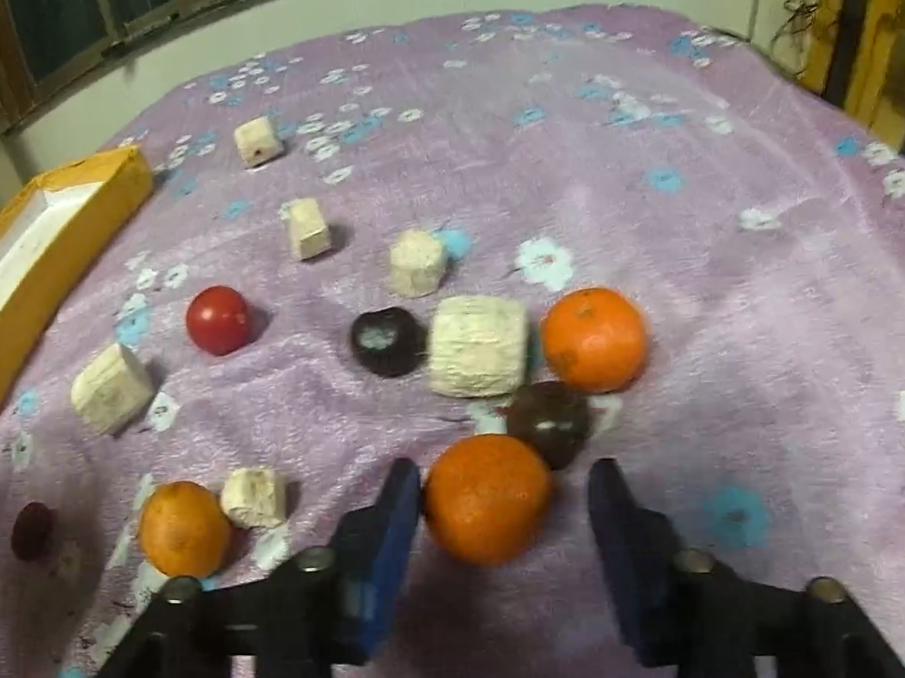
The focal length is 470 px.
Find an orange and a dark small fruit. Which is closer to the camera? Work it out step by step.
Orange: at (488, 487), depth ~ 10.8 cm
Dark small fruit: at (547, 415), depth ~ 13.1 cm
Depths: 10.8 < 13.1
Answer: orange
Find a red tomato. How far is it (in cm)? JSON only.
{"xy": [216, 318], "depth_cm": 16.0}
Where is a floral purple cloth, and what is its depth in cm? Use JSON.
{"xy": [860, 401], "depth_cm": 13.0}
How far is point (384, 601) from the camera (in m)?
0.08
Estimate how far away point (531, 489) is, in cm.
10.9
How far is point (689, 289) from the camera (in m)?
0.17
